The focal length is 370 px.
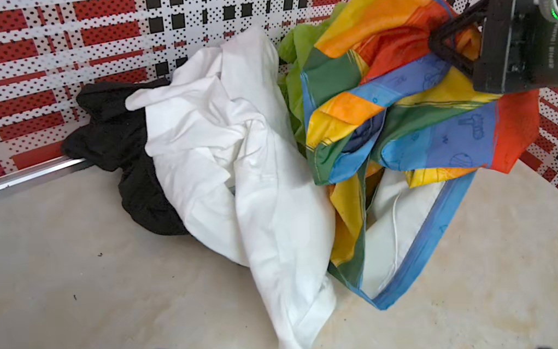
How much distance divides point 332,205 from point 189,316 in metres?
0.187

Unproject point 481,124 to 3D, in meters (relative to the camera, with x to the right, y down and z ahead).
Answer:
(0.170, -0.039, 0.282)

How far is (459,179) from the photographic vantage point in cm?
31.8

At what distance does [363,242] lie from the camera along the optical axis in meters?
0.378

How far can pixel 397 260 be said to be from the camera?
1.227ft

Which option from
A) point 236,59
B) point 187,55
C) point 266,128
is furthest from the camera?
point 187,55

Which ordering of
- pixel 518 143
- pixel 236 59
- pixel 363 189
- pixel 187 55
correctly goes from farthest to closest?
pixel 187 55 > pixel 236 59 > pixel 363 189 > pixel 518 143

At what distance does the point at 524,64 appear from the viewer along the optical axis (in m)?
0.227

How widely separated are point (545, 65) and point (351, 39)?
17.1 cm

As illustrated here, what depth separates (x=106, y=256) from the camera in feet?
1.526

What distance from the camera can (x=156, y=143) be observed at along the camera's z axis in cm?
42.0

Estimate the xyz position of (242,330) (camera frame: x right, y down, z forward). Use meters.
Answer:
(-0.034, 0.155, 0.414)

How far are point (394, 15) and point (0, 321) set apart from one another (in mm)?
463

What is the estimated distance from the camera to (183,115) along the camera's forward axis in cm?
43.0

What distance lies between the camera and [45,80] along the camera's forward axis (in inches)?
20.42

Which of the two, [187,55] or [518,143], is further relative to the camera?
[187,55]

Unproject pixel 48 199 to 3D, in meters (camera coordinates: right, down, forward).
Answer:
(-0.271, 0.027, 0.511)

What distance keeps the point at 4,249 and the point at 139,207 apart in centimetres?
13.9

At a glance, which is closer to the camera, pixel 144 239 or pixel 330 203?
pixel 330 203

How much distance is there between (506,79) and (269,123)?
0.810 feet

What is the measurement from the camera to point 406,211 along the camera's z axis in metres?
0.354

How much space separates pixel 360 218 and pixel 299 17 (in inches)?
16.90

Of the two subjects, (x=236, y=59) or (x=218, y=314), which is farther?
(x=236, y=59)
